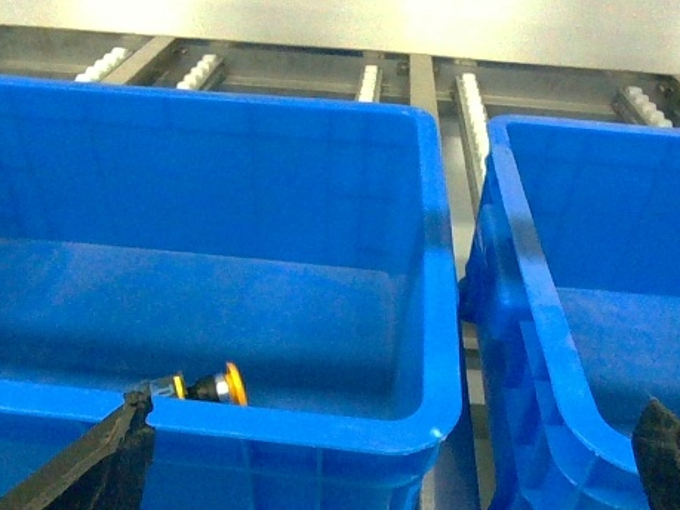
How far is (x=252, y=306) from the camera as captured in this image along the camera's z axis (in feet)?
1.69

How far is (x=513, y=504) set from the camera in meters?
0.29

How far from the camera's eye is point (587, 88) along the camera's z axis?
108.3 cm

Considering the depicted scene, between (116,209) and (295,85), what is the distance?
2.049ft

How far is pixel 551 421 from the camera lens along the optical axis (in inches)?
9.98

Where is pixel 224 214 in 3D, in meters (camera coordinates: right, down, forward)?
(-0.105, -0.036, 0.537)

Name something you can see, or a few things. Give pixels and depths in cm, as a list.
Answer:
- blue box (301, 426): 21.4 cm

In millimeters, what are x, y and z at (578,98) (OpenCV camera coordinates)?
(431, -282, 1091)

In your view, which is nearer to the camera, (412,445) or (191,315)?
(412,445)

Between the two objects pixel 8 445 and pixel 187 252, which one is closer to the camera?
pixel 8 445

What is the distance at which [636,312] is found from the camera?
54.0cm

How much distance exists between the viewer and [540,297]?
0.29m

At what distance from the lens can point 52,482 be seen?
0.246ft

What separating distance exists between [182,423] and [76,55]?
1.10 meters

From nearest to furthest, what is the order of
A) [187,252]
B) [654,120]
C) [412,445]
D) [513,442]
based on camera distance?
[412,445]
[513,442]
[187,252]
[654,120]

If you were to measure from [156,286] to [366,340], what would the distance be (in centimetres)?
19.6

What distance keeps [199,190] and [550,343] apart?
0.35 meters

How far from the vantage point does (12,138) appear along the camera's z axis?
51.0cm
